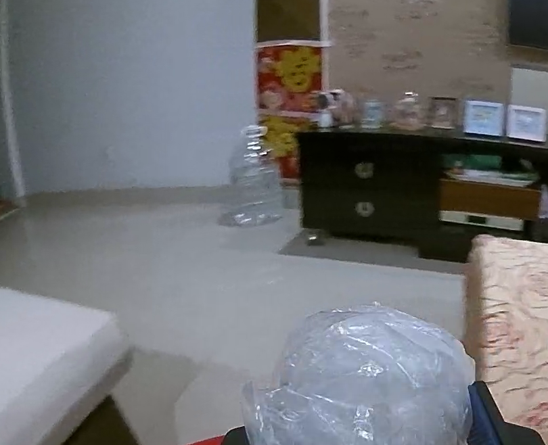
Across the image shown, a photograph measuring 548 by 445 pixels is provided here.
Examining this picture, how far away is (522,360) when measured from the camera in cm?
33.2

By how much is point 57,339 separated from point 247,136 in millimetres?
1542

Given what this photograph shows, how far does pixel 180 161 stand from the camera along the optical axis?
233.0 centimetres

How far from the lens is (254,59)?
1.925m

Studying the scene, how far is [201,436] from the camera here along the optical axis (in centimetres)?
79.9

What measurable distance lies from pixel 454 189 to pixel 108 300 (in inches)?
50.58

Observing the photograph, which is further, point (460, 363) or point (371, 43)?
point (371, 43)

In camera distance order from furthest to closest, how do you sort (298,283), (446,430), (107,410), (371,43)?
(371,43) > (298,283) > (107,410) > (446,430)

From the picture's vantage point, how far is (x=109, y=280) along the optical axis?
1.582 meters

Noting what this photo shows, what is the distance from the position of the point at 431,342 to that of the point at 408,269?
131.6 centimetres

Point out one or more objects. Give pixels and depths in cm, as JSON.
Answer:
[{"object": "dark TV cabinet", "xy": [515, 194], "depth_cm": 124.7}]

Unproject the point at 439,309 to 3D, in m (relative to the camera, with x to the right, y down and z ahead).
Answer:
(0.475, 0.248, 1.122)

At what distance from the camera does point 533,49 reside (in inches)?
53.76

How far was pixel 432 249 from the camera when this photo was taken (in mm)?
1409

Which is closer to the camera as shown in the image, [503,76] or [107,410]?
[107,410]

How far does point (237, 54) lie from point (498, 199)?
1.386m

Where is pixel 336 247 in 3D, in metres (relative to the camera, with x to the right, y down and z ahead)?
(0.236, 0.096, 1.569)

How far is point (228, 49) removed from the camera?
6.462 feet
